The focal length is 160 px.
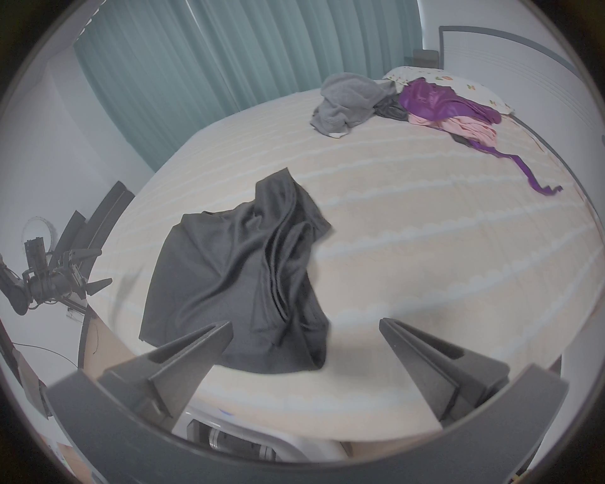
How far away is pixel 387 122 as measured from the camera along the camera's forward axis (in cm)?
33.0

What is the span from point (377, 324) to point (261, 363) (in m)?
0.111

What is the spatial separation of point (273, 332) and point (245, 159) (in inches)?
15.70

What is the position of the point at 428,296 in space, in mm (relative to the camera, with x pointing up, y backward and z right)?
(-51, -127, 120)

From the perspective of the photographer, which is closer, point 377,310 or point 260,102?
point 377,310

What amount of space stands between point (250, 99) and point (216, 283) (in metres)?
1.651

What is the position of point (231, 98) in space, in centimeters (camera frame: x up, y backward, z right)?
(128.4, -109.2, -63.4)

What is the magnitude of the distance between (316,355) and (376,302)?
7.3 cm

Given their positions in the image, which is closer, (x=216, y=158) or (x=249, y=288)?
(x=249, y=288)

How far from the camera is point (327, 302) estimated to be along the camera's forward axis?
154mm

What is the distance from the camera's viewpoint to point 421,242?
0.159 metres

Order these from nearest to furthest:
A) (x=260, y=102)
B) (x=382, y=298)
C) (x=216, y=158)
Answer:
(x=382, y=298)
(x=216, y=158)
(x=260, y=102)

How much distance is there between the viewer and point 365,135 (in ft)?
1.020

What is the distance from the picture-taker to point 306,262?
0.586 ft

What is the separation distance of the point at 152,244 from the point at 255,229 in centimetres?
32.6

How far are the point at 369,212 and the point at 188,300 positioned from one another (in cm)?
25.6

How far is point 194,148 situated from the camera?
2.279 feet

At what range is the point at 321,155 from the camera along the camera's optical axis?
297 millimetres

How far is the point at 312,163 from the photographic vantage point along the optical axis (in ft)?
0.946

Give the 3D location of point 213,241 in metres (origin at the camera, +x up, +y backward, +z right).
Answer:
(0.001, -0.210, -0.123)

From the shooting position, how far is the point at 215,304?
16.5 cm

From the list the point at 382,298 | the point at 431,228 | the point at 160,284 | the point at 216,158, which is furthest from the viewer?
the point at 216,158

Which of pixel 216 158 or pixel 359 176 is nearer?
pixel 359 176
